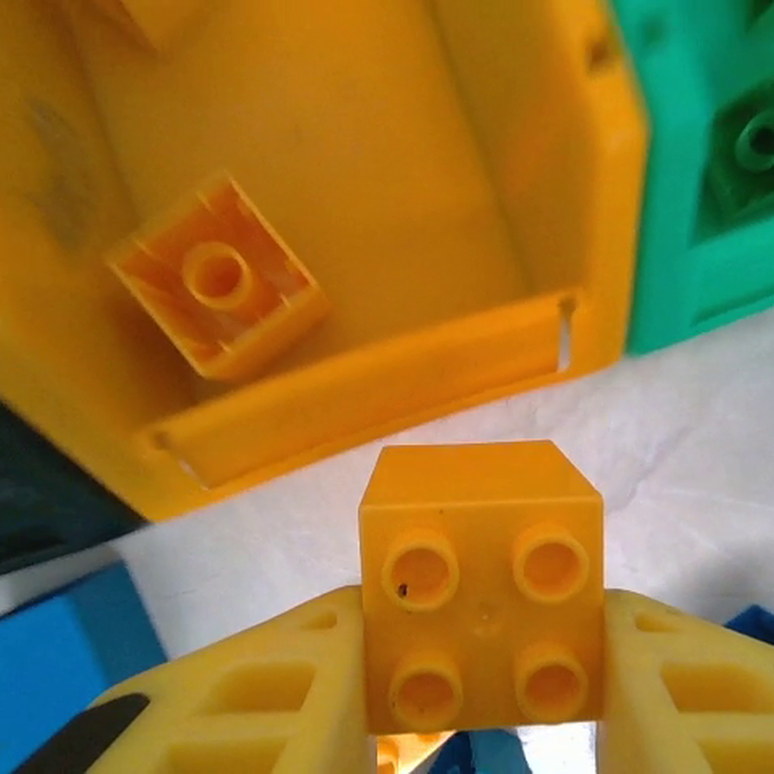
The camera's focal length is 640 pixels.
Prompt: Hey, quick one: is the orange container located at x=362, y=403 or the green lego located at x=766, y=142 farther from the gripper's fingertips?
Response: the green lego

Prompt: Moving the orange container located at x=362, y=403 horizontally to reach the orange-yellow lego located at x=481, y=524: right or left?
Response: right

Prompt: Considering only the image's vertical axis, to reach the green lego located at x=766, y=142, which way does the orange-yellow lego located at x=481, y=524 need to move?
Response: up

